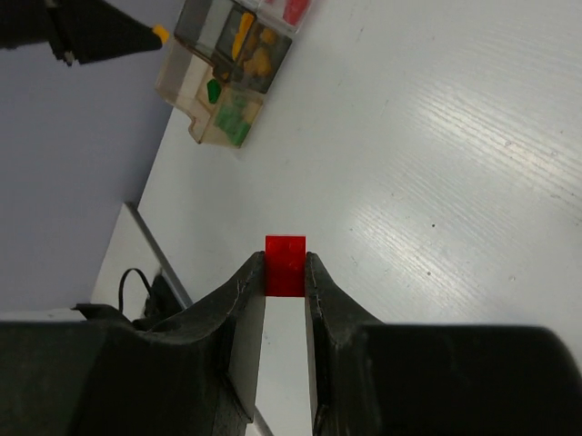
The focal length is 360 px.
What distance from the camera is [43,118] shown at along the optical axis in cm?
54.7

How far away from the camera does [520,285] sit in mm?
262

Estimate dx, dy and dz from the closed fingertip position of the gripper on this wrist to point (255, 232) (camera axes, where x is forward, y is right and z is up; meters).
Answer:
(0.309, -0.049, -0.002)

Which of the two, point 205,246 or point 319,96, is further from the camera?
point 205,246

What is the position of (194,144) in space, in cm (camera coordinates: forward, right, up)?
(56.0, -16.3, 11.2)

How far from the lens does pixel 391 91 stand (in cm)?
33.8

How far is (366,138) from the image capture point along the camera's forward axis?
1.164 feet

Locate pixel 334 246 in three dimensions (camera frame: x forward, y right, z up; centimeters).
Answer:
(37.6, 3.8, -3.2)

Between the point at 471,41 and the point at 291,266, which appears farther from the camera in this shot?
the point at 471,41

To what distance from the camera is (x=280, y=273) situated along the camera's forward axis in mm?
131

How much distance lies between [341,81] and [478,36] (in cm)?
13.5

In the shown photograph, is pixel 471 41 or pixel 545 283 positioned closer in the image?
pixel 545 283

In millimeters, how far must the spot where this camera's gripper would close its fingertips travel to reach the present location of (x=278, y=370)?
101

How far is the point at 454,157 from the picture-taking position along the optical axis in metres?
0.297

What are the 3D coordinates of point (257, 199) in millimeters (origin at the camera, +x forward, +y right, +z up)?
(457, -52, 21)

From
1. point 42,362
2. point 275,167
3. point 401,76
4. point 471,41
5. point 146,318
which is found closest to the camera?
point 42,362

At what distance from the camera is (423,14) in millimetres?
319

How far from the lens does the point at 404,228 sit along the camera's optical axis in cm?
32.5

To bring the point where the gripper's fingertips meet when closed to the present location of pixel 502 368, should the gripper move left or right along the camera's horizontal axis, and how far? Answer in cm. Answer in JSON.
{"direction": "right", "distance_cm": 2.4}

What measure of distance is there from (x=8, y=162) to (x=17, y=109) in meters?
0.090

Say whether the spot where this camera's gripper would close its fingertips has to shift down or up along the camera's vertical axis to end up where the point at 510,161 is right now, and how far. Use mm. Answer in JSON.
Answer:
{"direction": "up", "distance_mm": 60}

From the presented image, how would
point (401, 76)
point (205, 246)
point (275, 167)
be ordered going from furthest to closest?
point (205, 246) → point (275, 167) → point (401, 76)

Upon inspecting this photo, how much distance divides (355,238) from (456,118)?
0.143 metres

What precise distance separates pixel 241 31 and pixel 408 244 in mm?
343

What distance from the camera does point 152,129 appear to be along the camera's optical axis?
65.6 centimetres

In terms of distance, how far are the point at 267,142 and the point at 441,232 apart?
0.242 m

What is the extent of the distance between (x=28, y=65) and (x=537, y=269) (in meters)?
0.655
